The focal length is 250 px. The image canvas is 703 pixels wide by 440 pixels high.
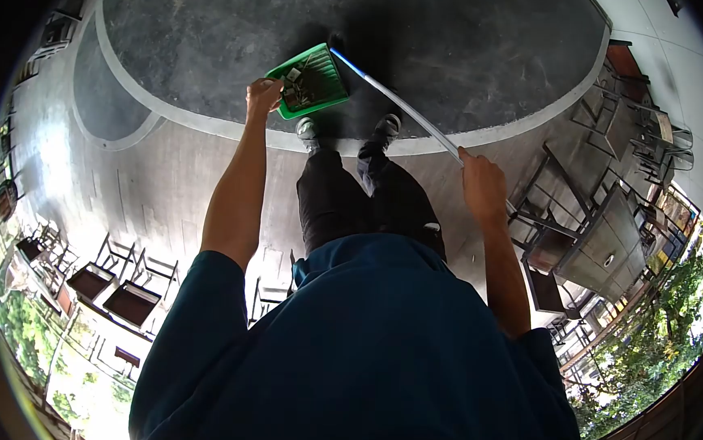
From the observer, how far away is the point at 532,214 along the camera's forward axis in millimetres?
1619

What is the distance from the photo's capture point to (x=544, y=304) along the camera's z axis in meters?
1.62

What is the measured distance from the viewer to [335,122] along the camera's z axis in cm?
115.6

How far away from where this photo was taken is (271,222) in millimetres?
1829

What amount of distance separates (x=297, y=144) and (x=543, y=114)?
1.47m

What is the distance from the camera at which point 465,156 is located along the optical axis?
398 mm

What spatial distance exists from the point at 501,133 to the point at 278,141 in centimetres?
120.4

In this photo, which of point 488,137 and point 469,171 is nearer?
point 469,171

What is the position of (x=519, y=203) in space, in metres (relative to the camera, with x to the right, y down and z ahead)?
(1.386, -0.144, 1.732)

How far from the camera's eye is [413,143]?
1.19 m

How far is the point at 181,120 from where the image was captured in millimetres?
1036

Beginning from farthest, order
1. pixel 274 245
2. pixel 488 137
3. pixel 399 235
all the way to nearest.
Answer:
1. pixel 274 245
2. pixel 488 137
3. pixel 399 235

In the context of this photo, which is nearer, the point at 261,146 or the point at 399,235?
the point at 261,146

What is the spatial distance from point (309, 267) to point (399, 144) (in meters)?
0.93

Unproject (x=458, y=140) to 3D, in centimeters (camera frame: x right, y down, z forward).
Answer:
(54.9, -42.0, 117.5)

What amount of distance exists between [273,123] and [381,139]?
1.767 feet

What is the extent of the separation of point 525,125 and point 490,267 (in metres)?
1.31

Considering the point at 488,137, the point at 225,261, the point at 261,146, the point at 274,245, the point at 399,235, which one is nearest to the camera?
the point at 225,261

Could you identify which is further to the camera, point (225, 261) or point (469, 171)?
point (469, 171)

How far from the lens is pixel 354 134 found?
117.6 cm

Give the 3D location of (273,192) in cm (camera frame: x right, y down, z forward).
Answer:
(-54.5, -19.0, 169.3)

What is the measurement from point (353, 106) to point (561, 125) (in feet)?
5.89

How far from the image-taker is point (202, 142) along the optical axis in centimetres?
145.0
